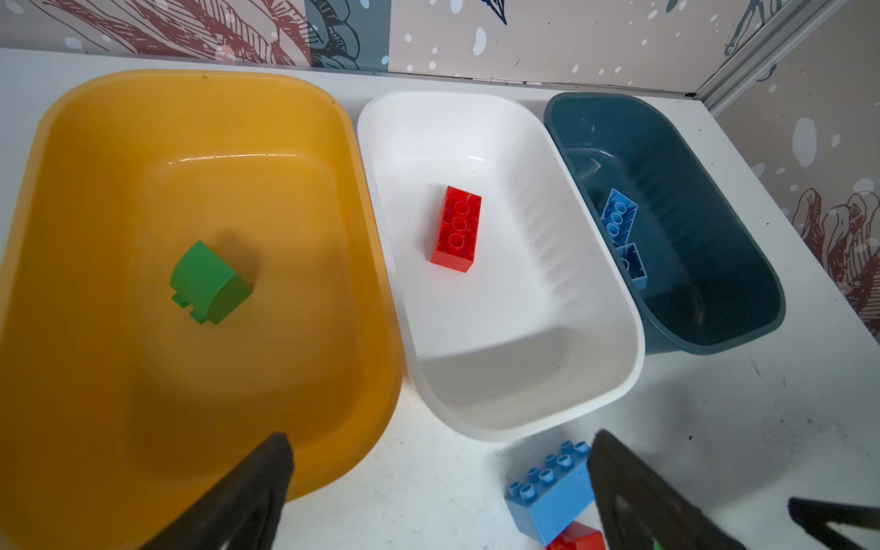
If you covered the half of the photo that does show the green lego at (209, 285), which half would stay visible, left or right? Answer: right
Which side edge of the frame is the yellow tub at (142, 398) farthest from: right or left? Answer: right
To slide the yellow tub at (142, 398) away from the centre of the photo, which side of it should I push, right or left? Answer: right
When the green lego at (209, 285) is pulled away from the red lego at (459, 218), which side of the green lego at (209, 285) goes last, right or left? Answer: right
